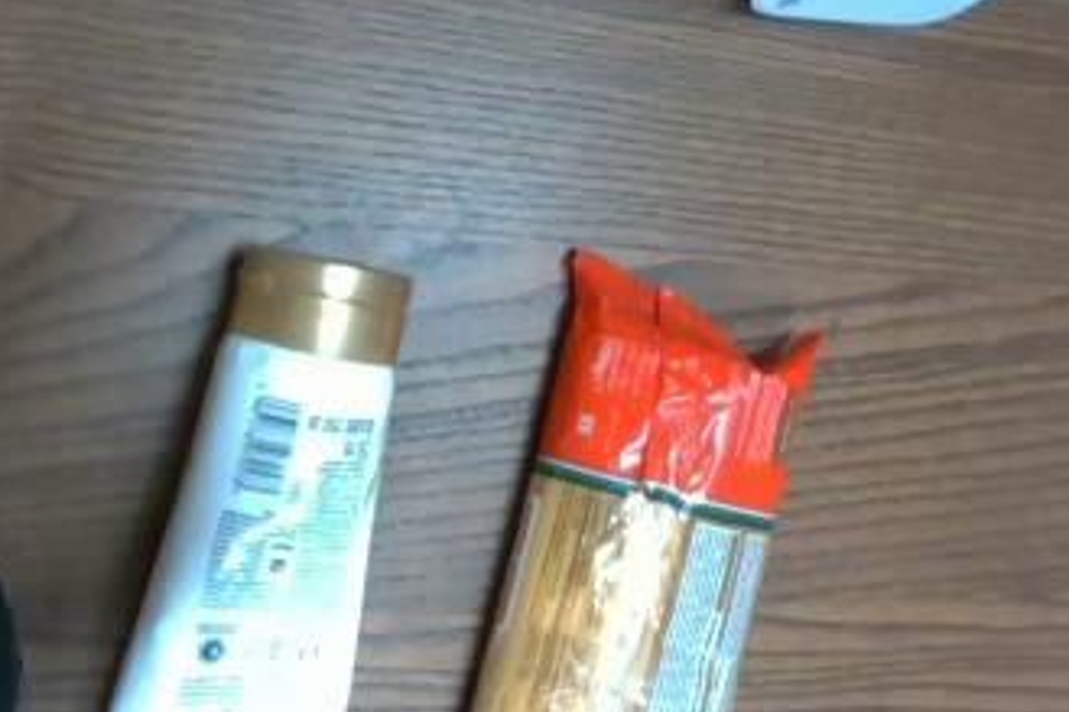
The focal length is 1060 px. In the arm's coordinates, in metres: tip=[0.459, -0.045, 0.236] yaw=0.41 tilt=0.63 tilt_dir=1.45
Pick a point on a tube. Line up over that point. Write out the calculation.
Tube: pixel (225, 710)
Going straight down, the gripper lands at: (296, 439)
Gap right in the picture ~ -0.016 m
Gap up in the picture ~ -0.074 m
Picture right, in the arm's axes = (cos(yaw), sin(yaw)) = (cos(0.41), sin(0.41)) = (0.917, 0.399)
Picture up, in the arm's axes = (-sin(yaw), cos(yaw)) = (-0.399, 0.917)
Move = gap right * picture right + gap up * picture up = -0.016 * (0.917, 0.399) + (-0.074) * (-0.399, 0.917) = (0.015, -0.074) m
New position = tip + move = (0.459, -0.045) + (0.015, -0.074) = (0.474, -0.119) m
Length of the move = sqrt(0.015**2 + (-0.074)**2) = 0.076 m
Lined up before moving (within 0.02 m)? 0.076 >= 0.02, so no
